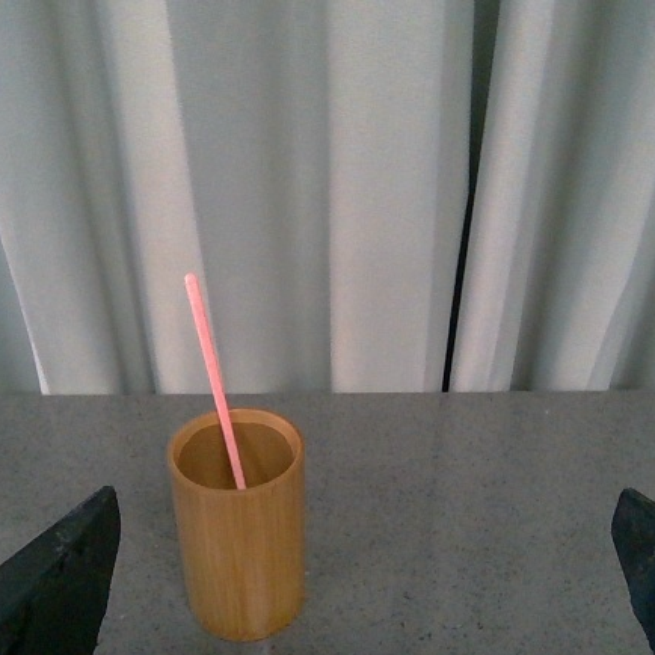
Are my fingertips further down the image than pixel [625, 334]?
yes
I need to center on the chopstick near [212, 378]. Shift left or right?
left
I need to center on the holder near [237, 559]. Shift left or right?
left
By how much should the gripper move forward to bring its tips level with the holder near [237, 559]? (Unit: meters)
0.170
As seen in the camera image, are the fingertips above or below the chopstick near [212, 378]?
below
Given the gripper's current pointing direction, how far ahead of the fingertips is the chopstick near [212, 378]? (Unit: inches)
9.8
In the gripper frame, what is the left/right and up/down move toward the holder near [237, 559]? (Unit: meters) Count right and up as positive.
-0.048, -0.199
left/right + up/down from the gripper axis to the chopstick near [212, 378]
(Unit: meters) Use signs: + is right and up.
-0.068, -0.125
